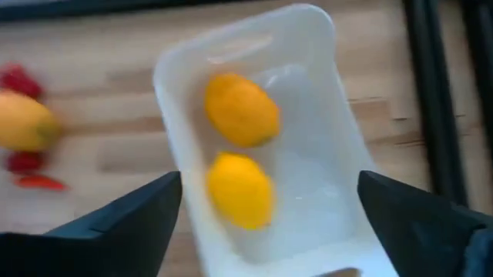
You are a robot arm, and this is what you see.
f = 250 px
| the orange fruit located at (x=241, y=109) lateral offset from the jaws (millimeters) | left 19 |
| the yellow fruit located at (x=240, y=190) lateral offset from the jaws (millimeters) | left 19 |
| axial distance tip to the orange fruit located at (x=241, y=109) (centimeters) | 10.6 |
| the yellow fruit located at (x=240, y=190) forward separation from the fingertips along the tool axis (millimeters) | 75 |
